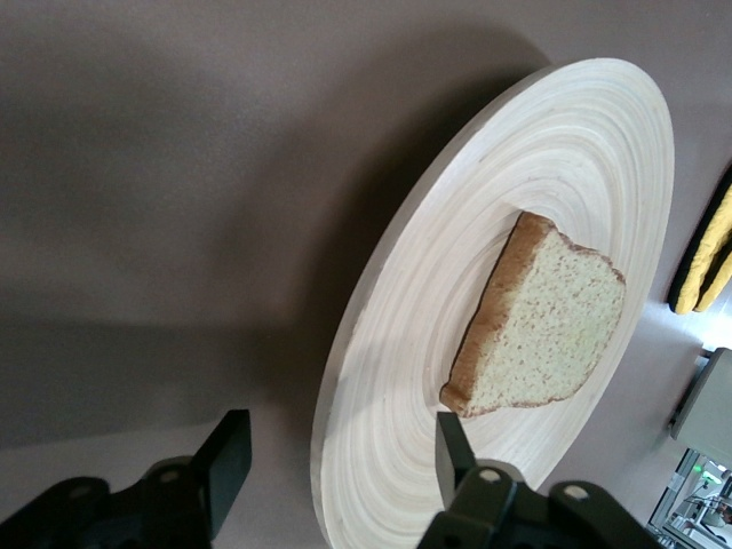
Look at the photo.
Q1. With respect to the gripper, is the bread located on the left or on the right? Answer in a sentence.
A1. The lateral correction needed for the bread is to the right.

Q2. Shift needed to aim at the plate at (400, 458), excluding any forward motion? Answer in a sentence.
A2. Pointing the fingers straight at the plate calls for a shift of 27mm to the right and 42mm down.

Q3. What advance is still needed to bring the fingertips level with the bread? Answer in a sentence.
A3. Looking down the gripper's axis, the fingertips are behind the bread by 116mm.

Q4. What forward advance puts the fingertips level with the plate? Answer in a sentence.
A4. For the fingertips to be even with the plate, the arm must advance 75mm.

Q5. up or down, gripper frame, gripper line to the bread, how far
Answer in a sentence.
A5. Measured in the wrist cam image, the bread's vertical distance from the end effector's aim line is 23mm up.

